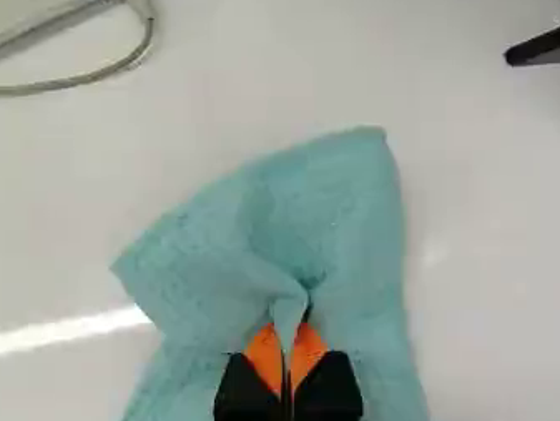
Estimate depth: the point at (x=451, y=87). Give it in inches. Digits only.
10.3
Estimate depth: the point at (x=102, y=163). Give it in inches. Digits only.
9.8
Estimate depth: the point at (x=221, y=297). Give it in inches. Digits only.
7.5
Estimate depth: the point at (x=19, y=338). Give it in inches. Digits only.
8.3
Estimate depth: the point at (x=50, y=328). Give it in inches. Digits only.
8.4
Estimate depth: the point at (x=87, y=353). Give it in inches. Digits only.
8.2
